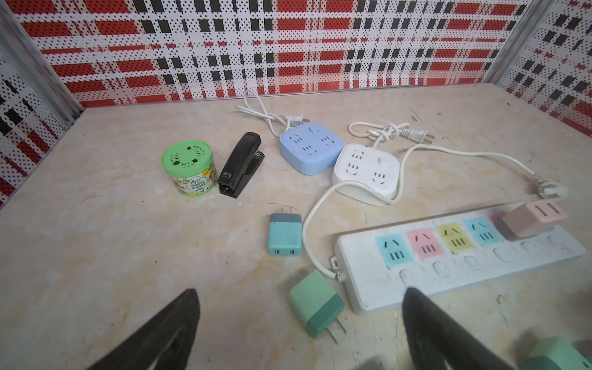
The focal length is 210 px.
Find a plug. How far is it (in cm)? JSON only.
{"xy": [317, 303], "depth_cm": 20.7}
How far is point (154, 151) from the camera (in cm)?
38.1
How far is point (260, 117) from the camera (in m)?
0.47
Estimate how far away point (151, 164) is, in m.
0.36
